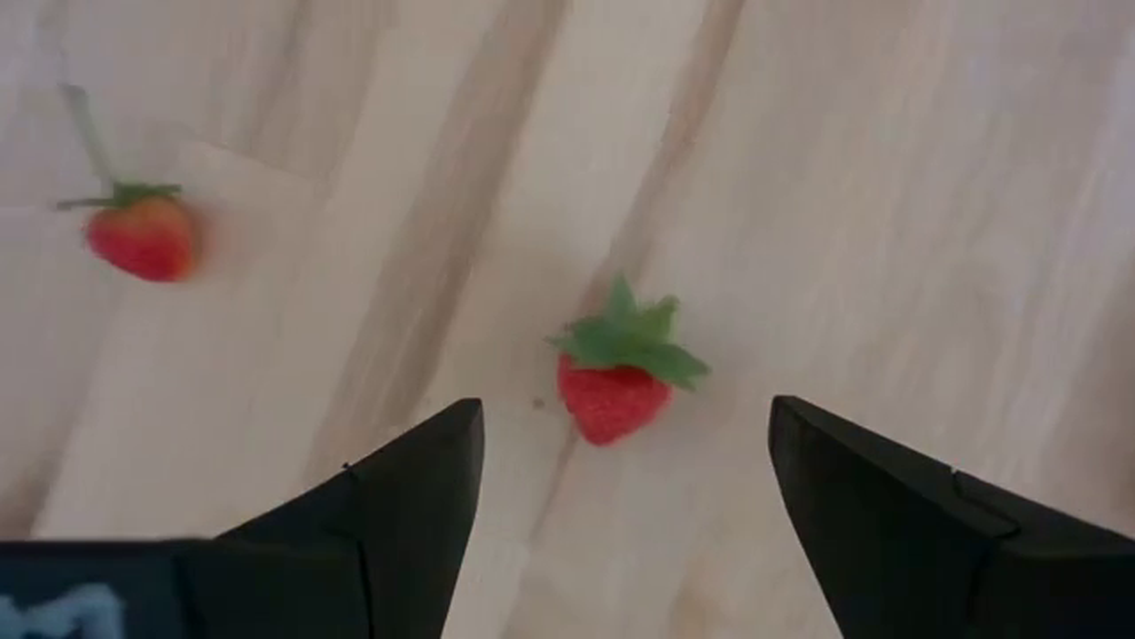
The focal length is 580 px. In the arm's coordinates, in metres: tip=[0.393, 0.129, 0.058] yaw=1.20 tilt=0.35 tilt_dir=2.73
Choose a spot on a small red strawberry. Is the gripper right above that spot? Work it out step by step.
Small red strawberry: at (621, 371)
Going straight down, the gripper lands at: (609, 393)
Gap right in the image ≈ 0.003 m
Gap up in the image ≈ 0.006 m
Image right, in the arm's axes = (cos(yaw), sin(yaw)) = (cos(1.20), sin(1.20)) = (0.362, 0.932)
Image up, in the arm's axes = (-sin(yaw), cos(yaw)) = (-0.932, 0.362)
Move = gap right × image right + gap up × image up = 0.003 × (0.362, 0.932) + 0.006 × (-0.932, 0.362) = (-0.005, 0.005) m
Target = tip + move = (0.393, 0.129) + (-0.005, 0.005) = (0.388, 0.134) m
Distance to move = √((-0.005)² + 0.005²) = 0.007 m
Lined up (within 0.02 m)? 0.007 < 0.02, so yes
